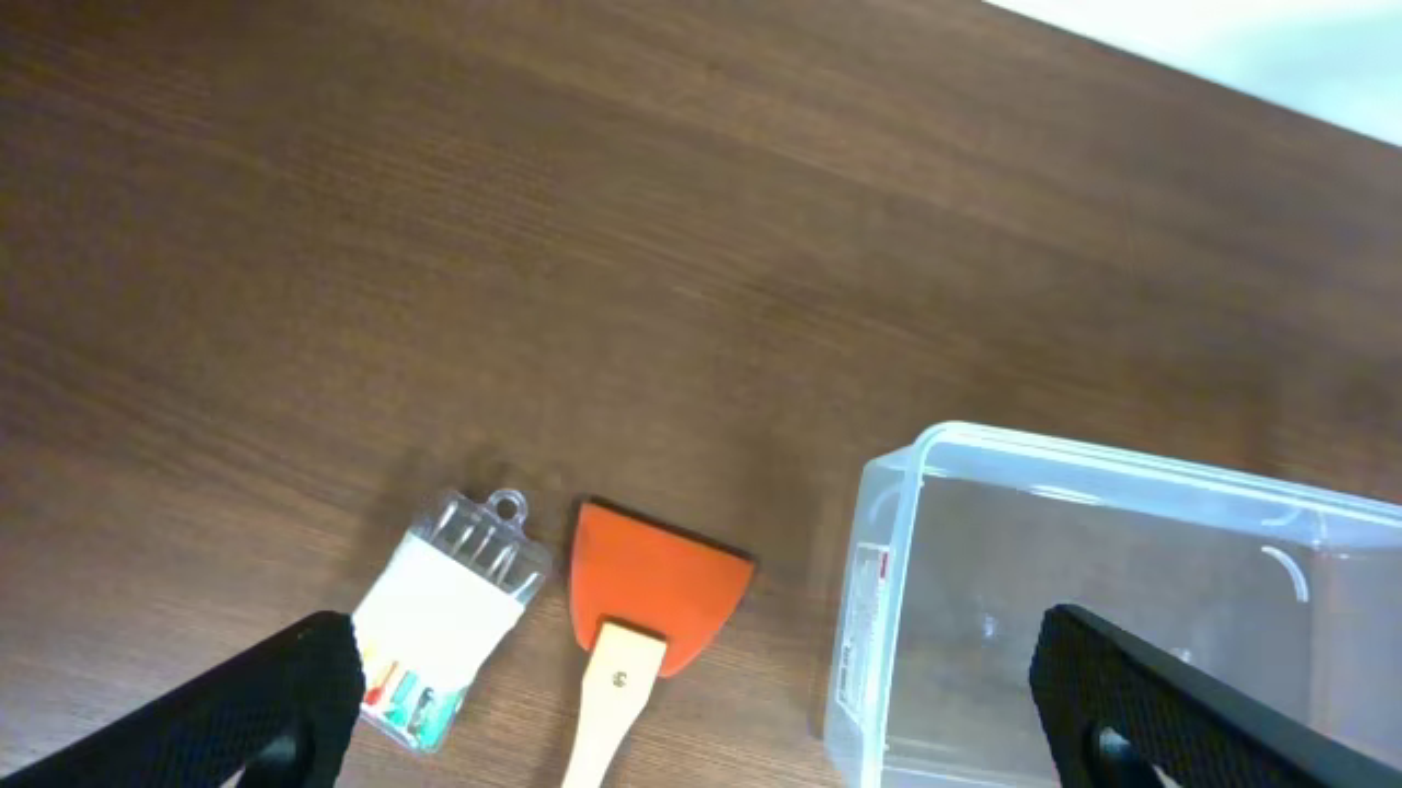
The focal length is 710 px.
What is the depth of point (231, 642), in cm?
35.0
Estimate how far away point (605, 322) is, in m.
0.396
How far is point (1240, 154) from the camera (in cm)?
46.3
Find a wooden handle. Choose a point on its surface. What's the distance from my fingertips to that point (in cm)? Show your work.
Where the fingertips would meet: pixel (696, 647), depth ~ 9.5 cm
Wooden handle: pixel (621, 675), depth ~ 35.4 cm
Forward = object depth - fingertip depth = 35.4 - 9.5 = 25.9 cm
Right of the fingertips ~ -4.0 cm
Down from the fingertips ~ 10.6 cm
Distance = sqrt(forward**2 + right**2 + down**2) = sqrt(25.9**2 + (-4.0)**2 + 10.6**2) = 28.3 cm
